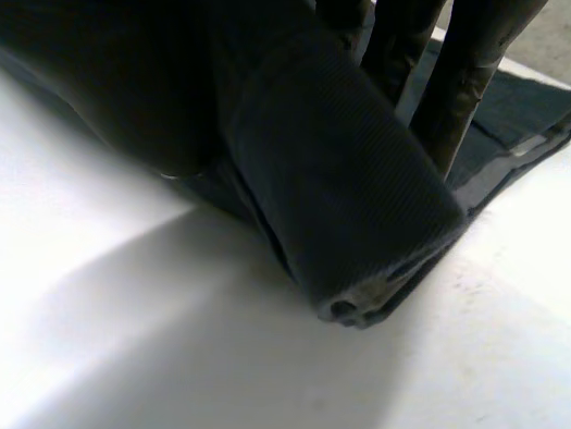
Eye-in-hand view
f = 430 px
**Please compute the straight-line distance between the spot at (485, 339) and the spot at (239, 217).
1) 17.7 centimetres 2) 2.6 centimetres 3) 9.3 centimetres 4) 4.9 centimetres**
3

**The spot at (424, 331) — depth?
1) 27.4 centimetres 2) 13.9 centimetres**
2

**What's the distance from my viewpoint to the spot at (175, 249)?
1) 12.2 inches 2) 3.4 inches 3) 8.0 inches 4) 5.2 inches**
4

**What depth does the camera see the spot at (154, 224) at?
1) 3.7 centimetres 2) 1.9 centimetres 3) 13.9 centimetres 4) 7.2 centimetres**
3

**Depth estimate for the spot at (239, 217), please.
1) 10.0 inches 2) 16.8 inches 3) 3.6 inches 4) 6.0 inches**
4

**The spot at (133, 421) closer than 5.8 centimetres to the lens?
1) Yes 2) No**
2

